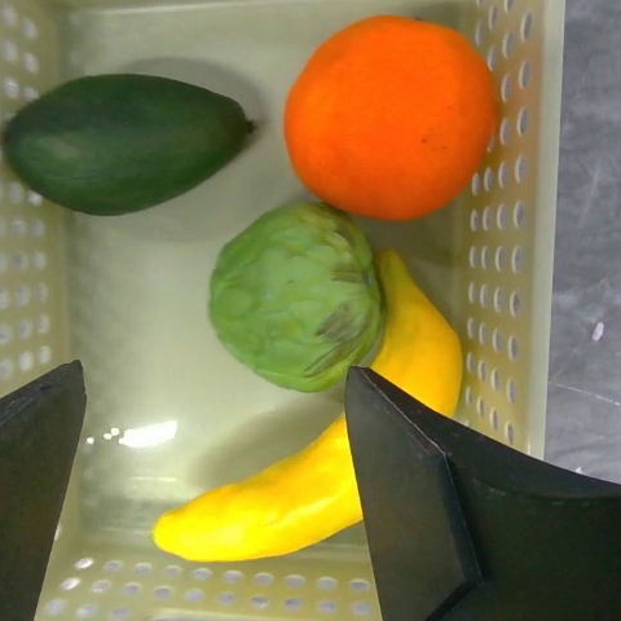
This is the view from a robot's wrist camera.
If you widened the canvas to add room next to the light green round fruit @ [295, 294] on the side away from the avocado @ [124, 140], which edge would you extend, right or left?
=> Right
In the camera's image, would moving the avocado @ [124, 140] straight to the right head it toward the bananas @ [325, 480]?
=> Yes
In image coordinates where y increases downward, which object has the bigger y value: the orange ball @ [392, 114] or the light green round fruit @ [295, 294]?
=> The light green round fruit
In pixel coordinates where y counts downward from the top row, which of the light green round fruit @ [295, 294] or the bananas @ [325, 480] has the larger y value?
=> The bananas
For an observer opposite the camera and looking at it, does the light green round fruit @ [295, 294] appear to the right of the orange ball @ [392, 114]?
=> Yes
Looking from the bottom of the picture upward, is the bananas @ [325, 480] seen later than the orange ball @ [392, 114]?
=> No
